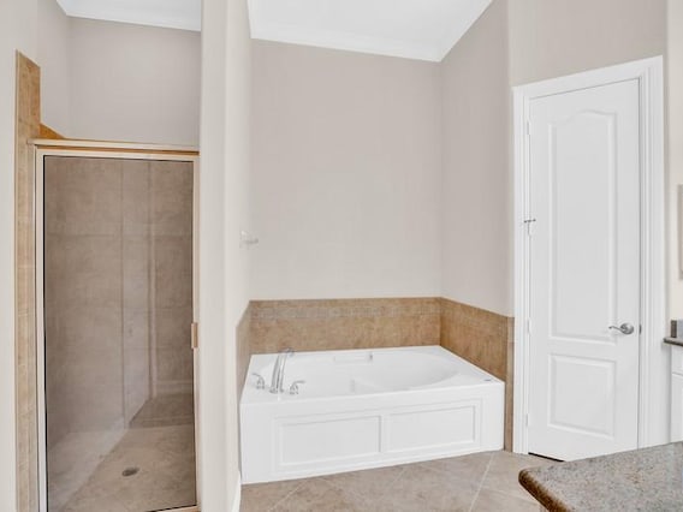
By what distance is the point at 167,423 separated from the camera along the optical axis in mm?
2062

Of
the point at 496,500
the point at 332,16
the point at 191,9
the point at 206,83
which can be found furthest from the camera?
the point at 332,16

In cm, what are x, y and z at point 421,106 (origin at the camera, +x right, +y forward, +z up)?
(73, 346, 136)

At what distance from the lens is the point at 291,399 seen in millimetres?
2333

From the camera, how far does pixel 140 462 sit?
6.76 ft

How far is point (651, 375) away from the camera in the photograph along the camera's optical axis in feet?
7.00

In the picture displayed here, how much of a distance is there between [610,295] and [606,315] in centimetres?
13

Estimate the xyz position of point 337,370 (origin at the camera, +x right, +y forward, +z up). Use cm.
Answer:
(-3, 312, -93)

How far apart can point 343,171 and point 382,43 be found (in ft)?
3.82

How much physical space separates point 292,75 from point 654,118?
8.40ft

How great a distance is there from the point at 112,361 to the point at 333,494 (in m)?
1.41

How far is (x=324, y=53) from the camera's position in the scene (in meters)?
3.27

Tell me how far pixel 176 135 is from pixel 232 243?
1.11 meters

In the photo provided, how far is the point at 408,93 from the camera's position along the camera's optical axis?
3426 millimetres

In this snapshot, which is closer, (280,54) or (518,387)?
(518,387)

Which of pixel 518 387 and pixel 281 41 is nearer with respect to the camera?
pixel 518 387

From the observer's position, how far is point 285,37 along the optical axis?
10.4 feet

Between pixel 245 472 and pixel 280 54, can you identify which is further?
pixel 280 54

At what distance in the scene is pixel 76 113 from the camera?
2.50 metres

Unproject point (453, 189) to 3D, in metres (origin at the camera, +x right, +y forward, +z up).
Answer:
(0.98, 3.28, 0.58)

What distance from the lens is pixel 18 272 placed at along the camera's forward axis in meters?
1.81

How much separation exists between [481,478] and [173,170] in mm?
2488

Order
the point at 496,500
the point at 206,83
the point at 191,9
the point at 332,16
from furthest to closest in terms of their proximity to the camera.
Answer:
the point at 332,16, the point at 191,9, the point at 496,500, the point at 206,83
